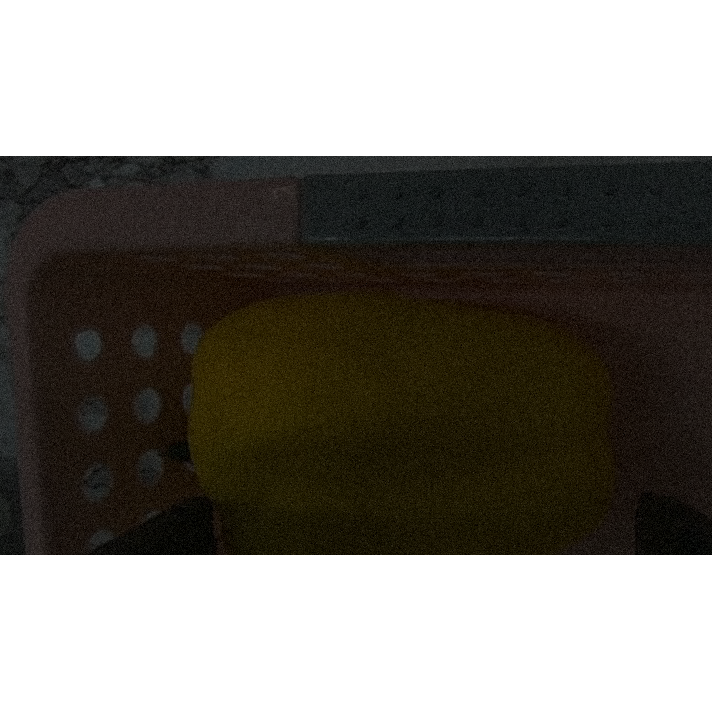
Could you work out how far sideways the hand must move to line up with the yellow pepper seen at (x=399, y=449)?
0.6cm left

